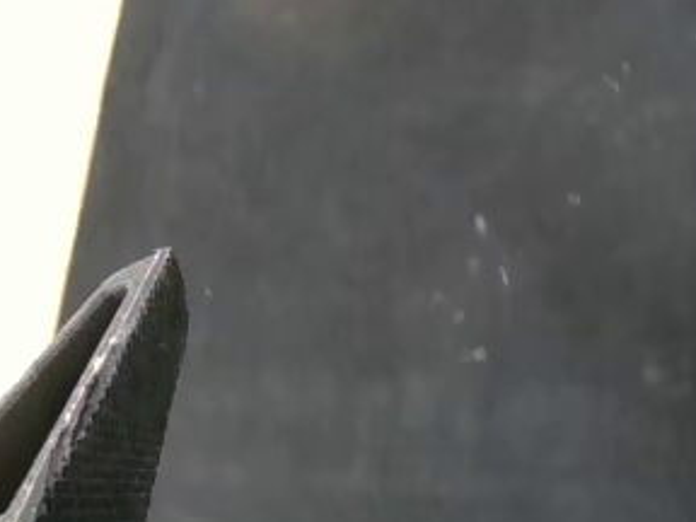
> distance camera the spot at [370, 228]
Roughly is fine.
Somewhere near 36 cm.
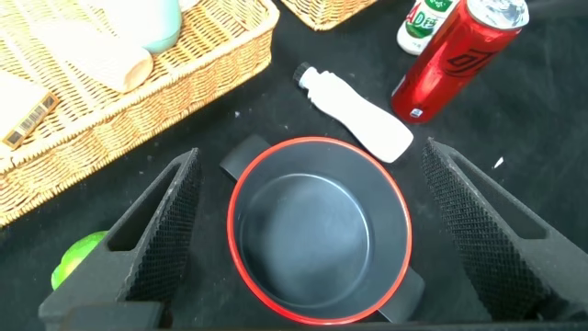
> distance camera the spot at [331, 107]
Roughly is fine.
Somewhere near 33 cm.
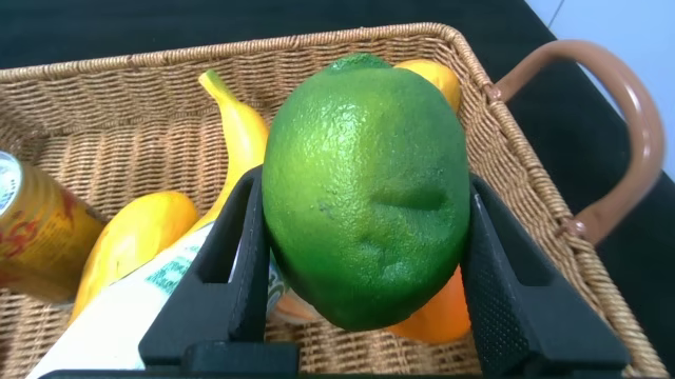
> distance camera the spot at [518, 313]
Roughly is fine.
Somewhere near 8 cm.
